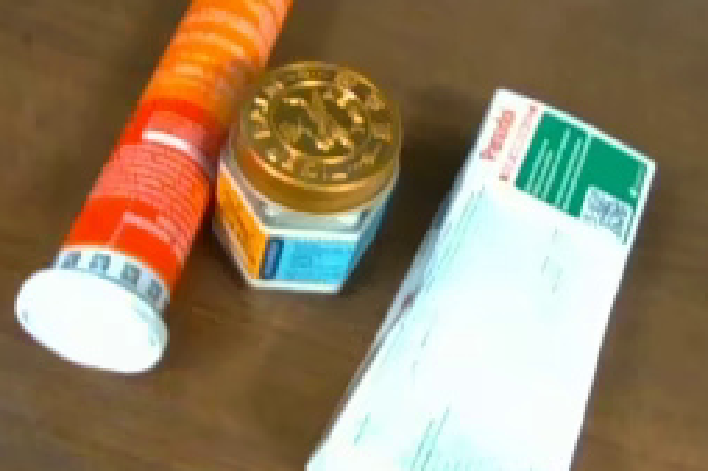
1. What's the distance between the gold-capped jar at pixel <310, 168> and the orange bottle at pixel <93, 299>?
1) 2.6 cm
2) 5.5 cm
2) 5.5 cm
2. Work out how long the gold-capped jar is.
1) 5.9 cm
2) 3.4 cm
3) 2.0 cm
1) 5.9 cm
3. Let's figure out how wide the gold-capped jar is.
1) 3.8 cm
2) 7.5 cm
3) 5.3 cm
1) 3.8 cm
